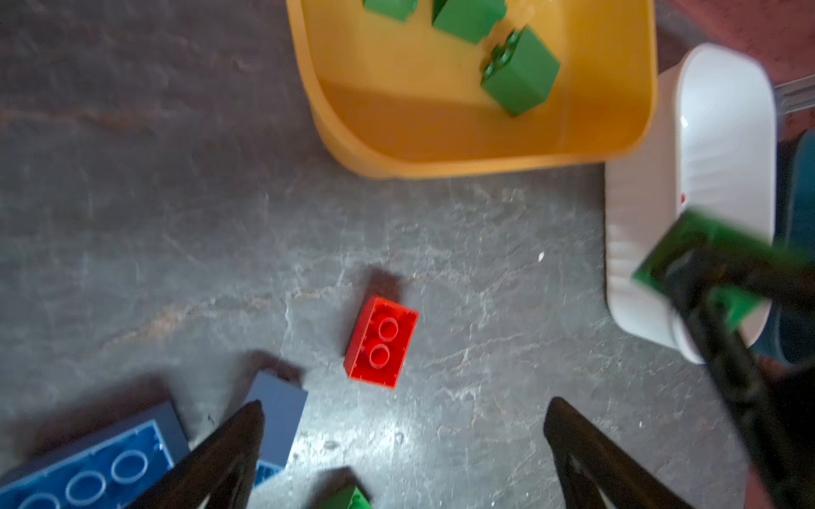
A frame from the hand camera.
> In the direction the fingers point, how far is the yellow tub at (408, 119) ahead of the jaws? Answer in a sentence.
The forward distance from the fingertips along the gripper's pointing direction to the yellow tub at (408, 119) is 15.6 cm.
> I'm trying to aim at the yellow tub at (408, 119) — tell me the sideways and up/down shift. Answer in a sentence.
In its own frame, the gripper should go toward the yellow tub at (408, 119) by 0.6 cm right and 7.6 cm up.
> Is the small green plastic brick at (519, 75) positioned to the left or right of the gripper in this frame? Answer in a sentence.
Compared with the jaws, the small green plastic brick at (519, 75) is off to the right.
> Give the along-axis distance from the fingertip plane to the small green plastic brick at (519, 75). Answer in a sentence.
The small green plastic brick at (519, 75) lies ahead of the gripper tips, along the gripper axis, by 16.5 cm.
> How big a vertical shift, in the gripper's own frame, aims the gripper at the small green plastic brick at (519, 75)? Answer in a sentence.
Seen from the wrist camera, the small green plastic brick at (519, 75) sits off the gripper axis vertically, at 10.1 cm up.
